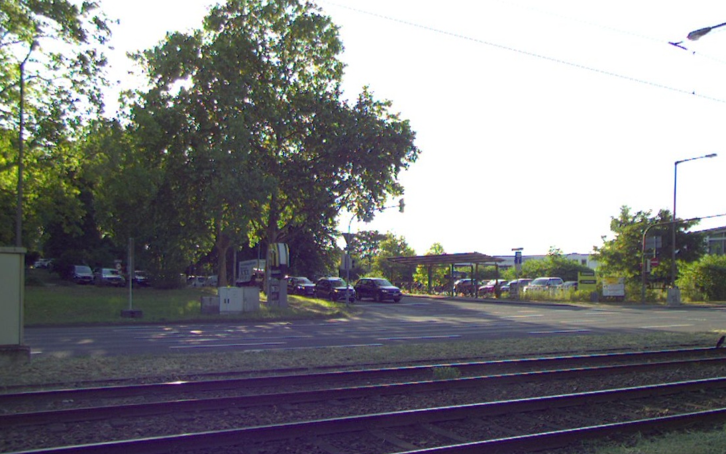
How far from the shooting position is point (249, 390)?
919cm

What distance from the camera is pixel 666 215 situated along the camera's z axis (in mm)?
49258

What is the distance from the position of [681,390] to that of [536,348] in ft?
15.1

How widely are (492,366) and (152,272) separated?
42.4m

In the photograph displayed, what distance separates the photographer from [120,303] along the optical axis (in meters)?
29.0

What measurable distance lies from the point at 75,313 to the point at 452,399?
21009 millimetres

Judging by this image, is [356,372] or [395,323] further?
[395,323]

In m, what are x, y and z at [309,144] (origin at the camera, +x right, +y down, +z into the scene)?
(-3.51, -5.12, 42.58)

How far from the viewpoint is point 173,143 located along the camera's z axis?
39.4m

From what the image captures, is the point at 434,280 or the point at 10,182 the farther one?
the point at 434,280

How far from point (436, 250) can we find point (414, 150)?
16.5 metres

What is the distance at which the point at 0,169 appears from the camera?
28.0m

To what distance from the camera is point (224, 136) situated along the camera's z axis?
33.5 m

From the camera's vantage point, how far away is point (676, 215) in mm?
44794

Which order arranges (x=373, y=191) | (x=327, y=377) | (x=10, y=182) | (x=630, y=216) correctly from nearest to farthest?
(x=327, y=377)
(x=10, y=182)
(x=373, y=191)
(x=630, y=216)

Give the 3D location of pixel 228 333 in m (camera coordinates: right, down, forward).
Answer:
(-3.97, 2.99, 18.82)

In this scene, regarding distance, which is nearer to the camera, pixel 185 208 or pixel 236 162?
pixel 236 162

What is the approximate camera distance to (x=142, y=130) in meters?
38.9

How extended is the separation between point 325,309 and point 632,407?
2414 centimetres

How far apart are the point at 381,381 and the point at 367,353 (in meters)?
2.03

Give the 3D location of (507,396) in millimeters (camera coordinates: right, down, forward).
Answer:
(1937, 2190, 8721)

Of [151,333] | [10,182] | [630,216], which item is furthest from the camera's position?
[630,216]

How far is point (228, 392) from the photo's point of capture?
355 inches
